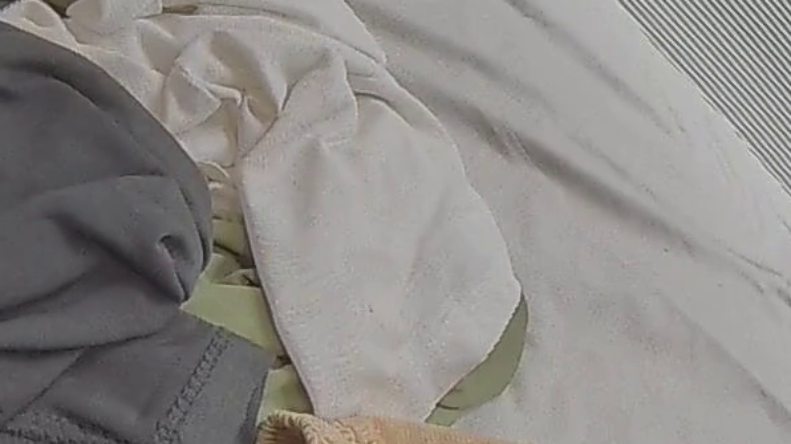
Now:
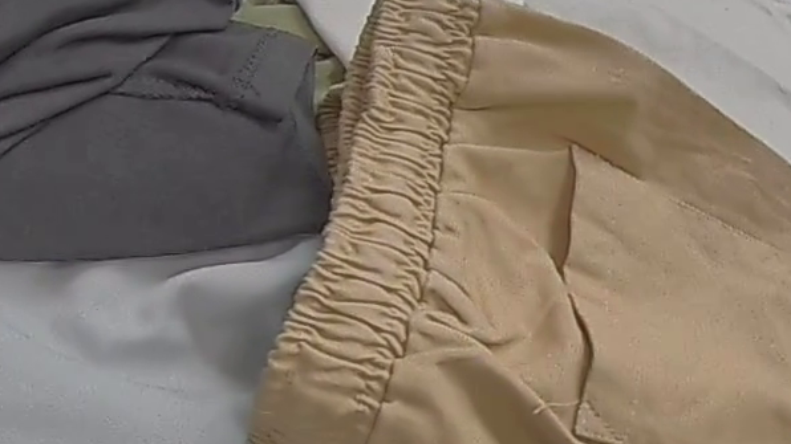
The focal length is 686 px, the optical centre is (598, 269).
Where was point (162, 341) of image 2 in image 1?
out of view
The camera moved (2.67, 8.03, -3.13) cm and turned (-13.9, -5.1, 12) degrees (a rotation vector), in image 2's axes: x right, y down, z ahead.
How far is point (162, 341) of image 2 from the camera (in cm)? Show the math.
Same point in image 1: out of view, so can't triangulate
Depth by eye ≈ 15.7 cm
